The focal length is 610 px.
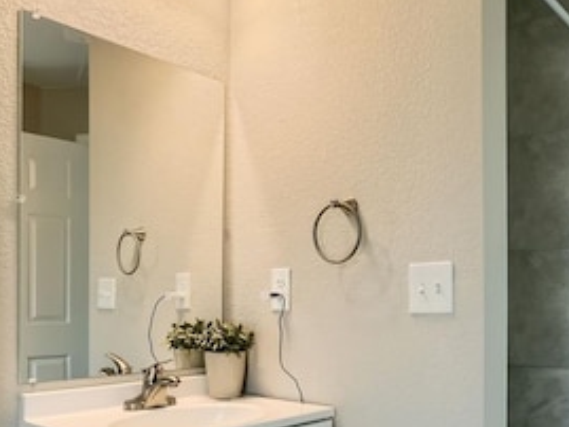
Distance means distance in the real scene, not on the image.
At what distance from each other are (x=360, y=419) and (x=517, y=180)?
1317 millimetres

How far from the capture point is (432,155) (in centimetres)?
153

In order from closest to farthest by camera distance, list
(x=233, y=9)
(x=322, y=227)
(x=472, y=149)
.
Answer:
(x=472, y=149) → (x=322, y=227) → (x=233, y=9)

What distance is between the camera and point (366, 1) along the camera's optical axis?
5.73 ft

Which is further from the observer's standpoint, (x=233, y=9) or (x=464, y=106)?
(x=233, y=9)

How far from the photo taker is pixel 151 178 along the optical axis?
2012mm

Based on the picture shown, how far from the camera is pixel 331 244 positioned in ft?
5.74

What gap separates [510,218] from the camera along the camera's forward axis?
2407mm

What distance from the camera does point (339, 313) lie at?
1.69 meters

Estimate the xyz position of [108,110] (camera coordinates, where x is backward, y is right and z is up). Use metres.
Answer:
(-1.91, -0.49, 0.28)

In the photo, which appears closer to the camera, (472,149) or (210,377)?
(472,149)

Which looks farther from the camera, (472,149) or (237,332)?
(237,332)

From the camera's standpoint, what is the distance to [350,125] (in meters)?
1.74

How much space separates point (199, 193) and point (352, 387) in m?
0.83

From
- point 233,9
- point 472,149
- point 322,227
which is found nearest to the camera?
point 472,149

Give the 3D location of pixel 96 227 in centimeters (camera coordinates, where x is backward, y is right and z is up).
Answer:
(-187, -53, -5)

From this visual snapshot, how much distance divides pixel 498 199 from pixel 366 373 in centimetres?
58

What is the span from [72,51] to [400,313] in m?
1.14

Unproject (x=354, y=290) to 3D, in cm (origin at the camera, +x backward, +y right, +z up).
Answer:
(-166, 20, -22)

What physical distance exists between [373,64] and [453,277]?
64 cm

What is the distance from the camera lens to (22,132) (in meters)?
1.73

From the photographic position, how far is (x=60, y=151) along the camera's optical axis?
1.80 m

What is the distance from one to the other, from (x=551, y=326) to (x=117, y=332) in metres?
1.58
